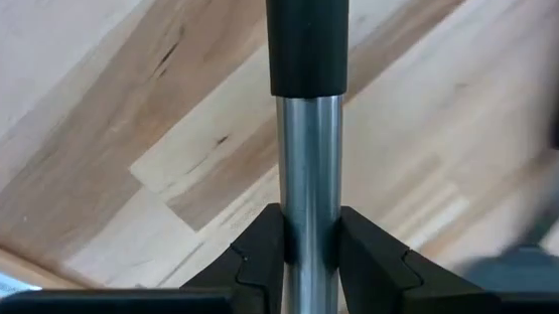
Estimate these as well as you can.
Need the closer of point (458, 201) and point (124, 174) to the camera.
=> point (124, 174)
Need the closer of point (124, 269) and point (134, 54) to the camera.
=> point (134, 54)
is the camera less than 6 centimetres away from point (249, 82)
Write 1 for yes and 0 for no.
=> 0
Need depth of point (101, 213) from the camera. Give it in cm.
=> 15.3
